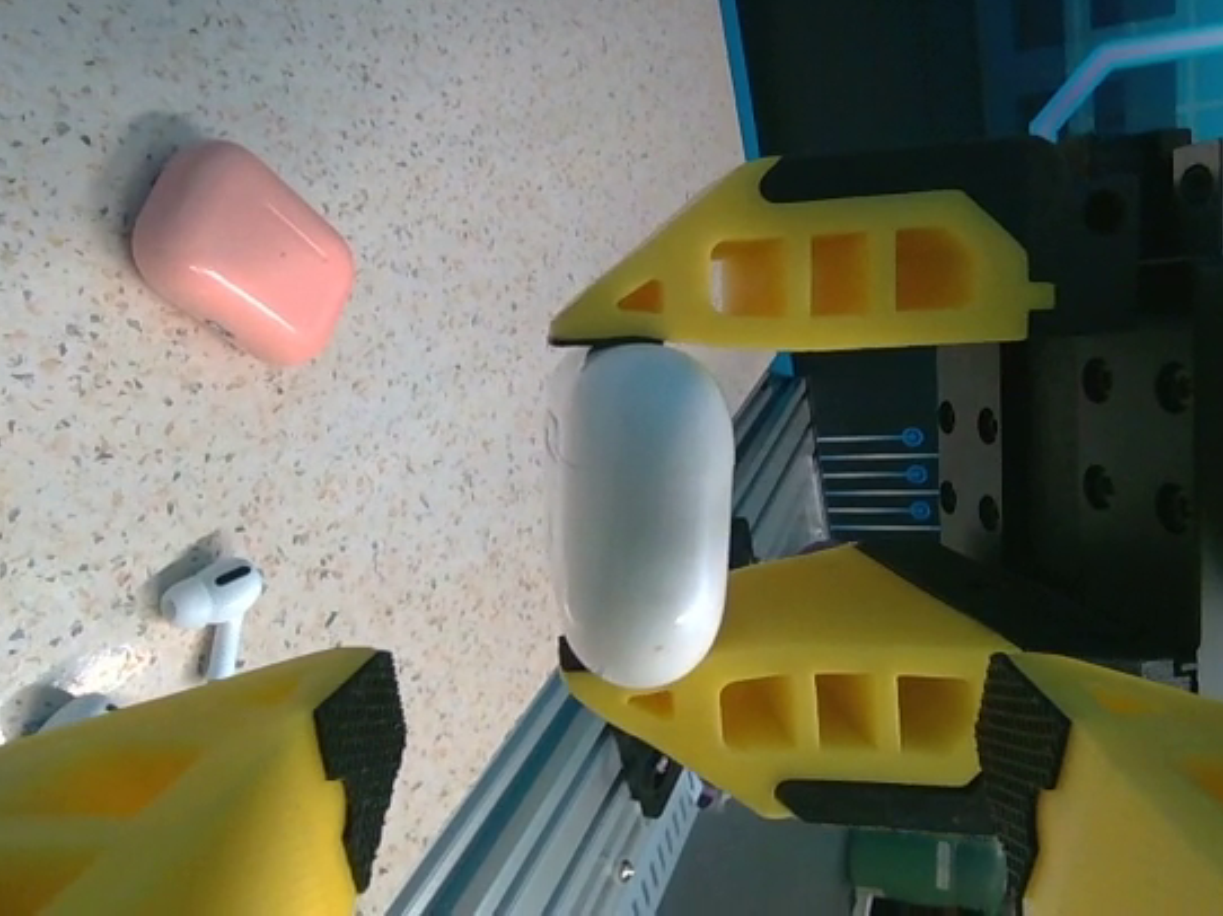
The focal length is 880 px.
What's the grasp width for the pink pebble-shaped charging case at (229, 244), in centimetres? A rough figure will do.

6

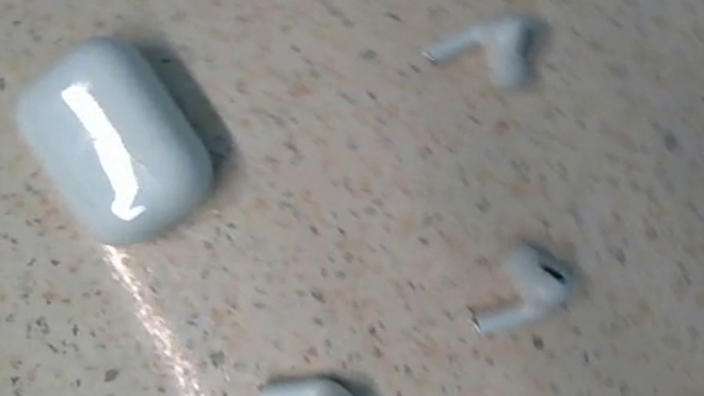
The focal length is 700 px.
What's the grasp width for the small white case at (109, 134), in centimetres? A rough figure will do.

4

